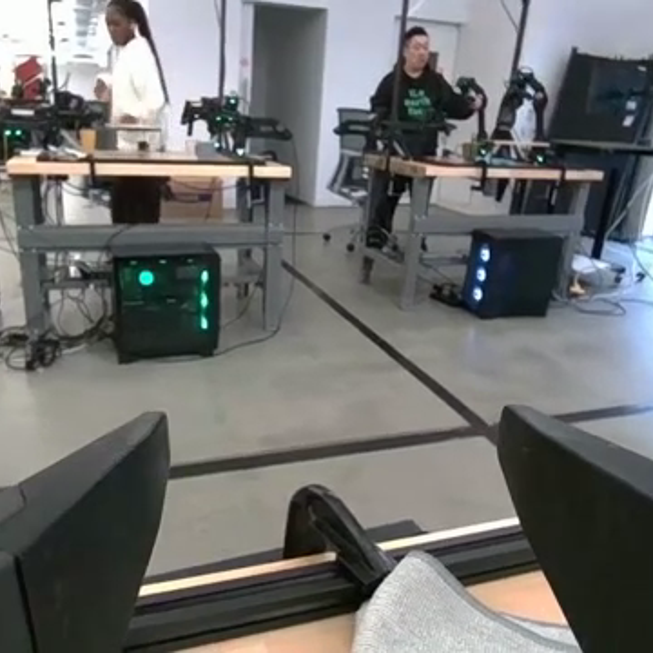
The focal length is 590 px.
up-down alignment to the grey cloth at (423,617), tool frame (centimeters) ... down by 17
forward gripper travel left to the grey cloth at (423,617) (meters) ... 0.12
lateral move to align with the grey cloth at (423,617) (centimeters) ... right by 6
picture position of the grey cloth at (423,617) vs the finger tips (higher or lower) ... lower
